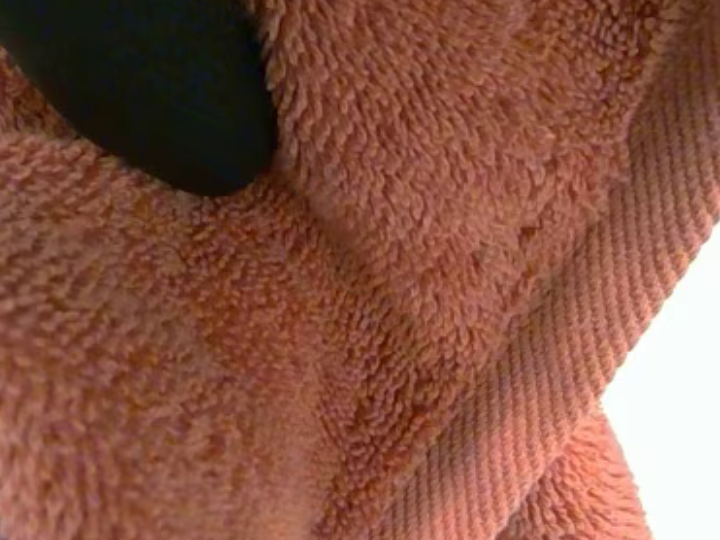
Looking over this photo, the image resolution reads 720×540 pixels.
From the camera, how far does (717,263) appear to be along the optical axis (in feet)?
1.646

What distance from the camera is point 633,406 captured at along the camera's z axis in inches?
14.18

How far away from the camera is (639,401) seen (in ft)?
1.198

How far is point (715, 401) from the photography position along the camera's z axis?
391 millimetres

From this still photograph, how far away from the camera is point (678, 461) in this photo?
1.142ft

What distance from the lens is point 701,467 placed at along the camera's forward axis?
0.351 metres

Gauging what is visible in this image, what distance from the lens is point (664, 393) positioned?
37.7cm
